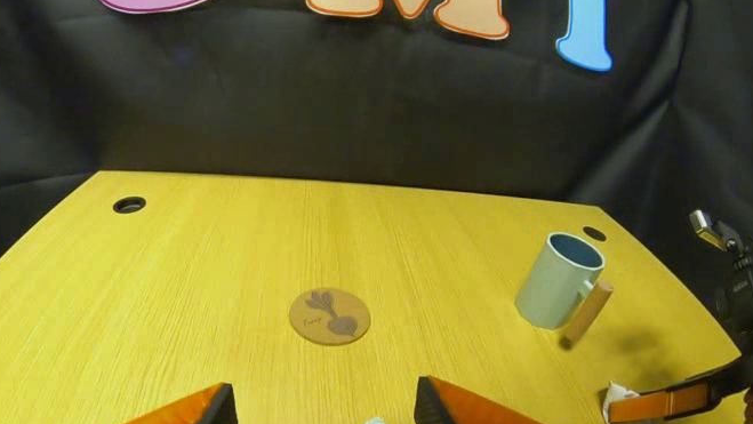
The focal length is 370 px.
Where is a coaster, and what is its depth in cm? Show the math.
Pixel: (327, 312)
Opposite edges: (289, 316), (369, 316)
Size in pixels = 369 - 289 = 80 px
Physical size ≈ 7.9 cm
Depth = focal length * physical size / size in pixels = 370 * 7.9 / 80 = 36.5 cm
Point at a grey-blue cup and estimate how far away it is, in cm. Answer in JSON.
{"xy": [555, 289], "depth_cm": 32.1}
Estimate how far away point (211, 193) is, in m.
0.56
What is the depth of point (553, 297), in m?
0.33
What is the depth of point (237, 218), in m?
0.50
